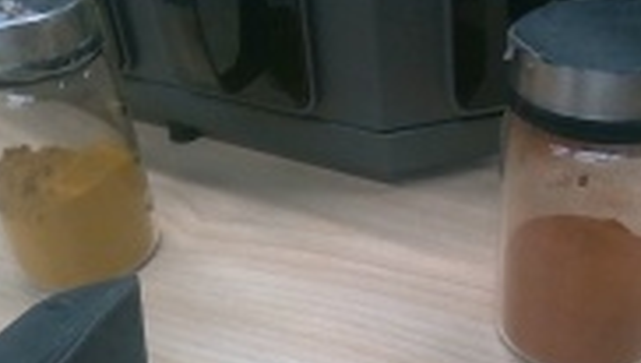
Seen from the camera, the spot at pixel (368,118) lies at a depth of 36.0 cm.
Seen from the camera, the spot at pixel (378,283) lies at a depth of 31.7 cm.
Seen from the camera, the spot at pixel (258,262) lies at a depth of 33.9 cm.
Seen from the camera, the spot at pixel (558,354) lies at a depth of 25.3 cm.
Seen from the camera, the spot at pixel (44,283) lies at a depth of 33.3 cm.
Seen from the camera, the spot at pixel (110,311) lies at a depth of 8.5 cm.
